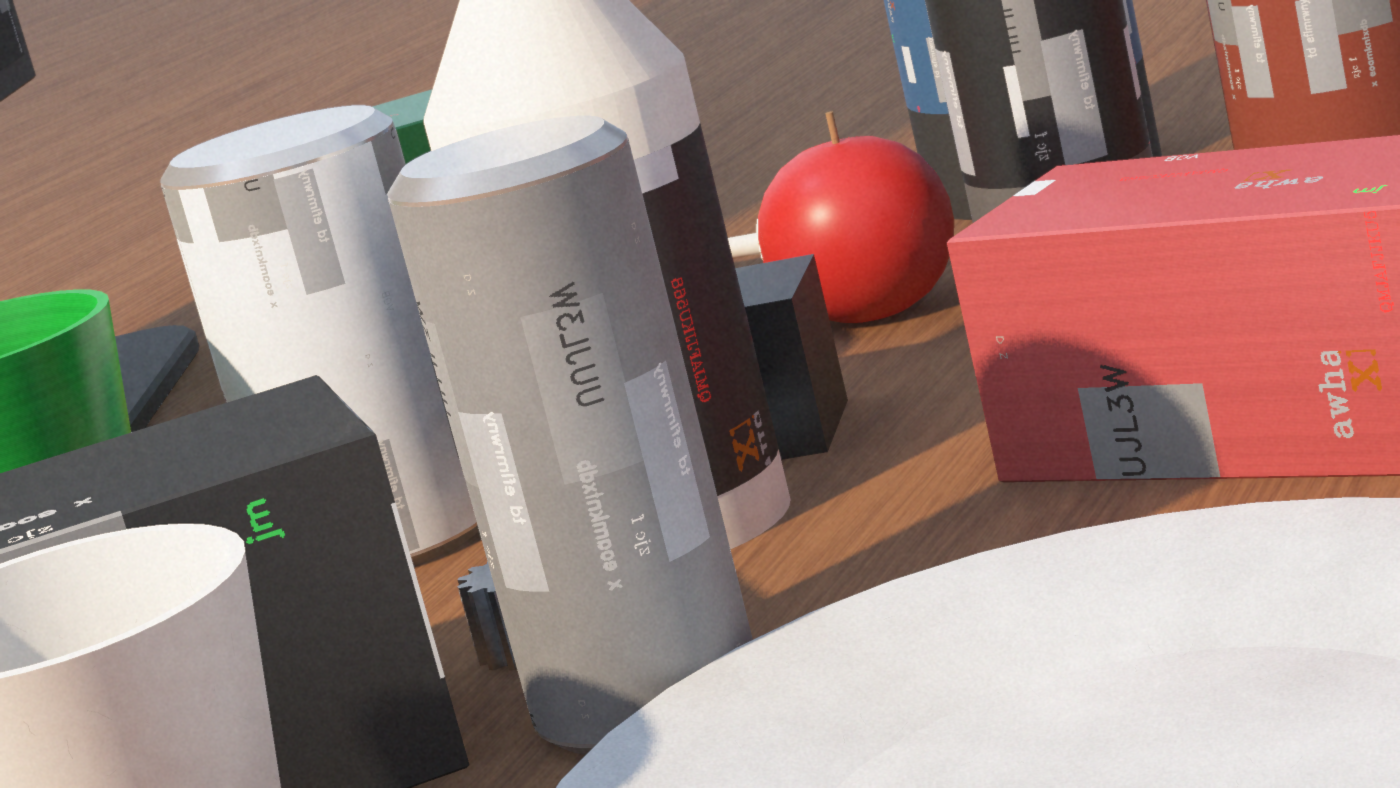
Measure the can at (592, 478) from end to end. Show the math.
Real span ≈ 12.8 cm
Endpoints: (497, 130), (653, 698)
Span in pixels = √((653 - 497)² + (698 - 130)²) = 589 px
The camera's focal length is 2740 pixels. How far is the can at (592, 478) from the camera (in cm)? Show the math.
Distance = focal length × real span / span in pixels = 2740 × 12.8 / 589 = 59.5 cm
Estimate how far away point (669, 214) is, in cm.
69.5
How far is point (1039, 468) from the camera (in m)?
0.707
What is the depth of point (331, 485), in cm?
59.4
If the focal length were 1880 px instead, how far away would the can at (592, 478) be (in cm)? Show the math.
Distance = focal length × real span / span in pixels = 1880 × 12.8 / 589 = 40.9 cm
